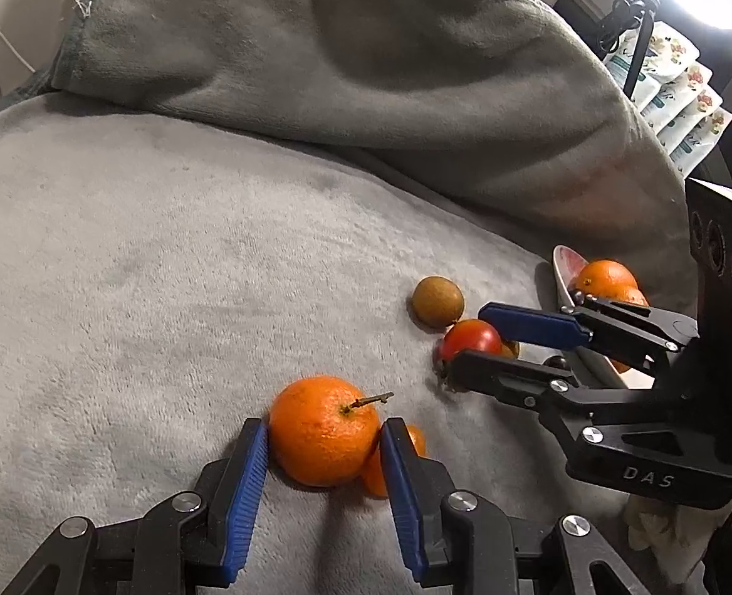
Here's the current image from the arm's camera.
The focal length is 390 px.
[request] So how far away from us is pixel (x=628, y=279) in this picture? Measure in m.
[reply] Maybe 0.310 m.
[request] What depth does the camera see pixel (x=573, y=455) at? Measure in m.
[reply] Estimated at 0.111 m.
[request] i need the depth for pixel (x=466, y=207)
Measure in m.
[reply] That's 0.336 m.
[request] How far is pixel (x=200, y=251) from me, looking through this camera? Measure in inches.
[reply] Looks like 6.1 in.
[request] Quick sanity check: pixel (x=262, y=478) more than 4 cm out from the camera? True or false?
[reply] true
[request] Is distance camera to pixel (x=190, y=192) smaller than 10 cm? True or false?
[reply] false
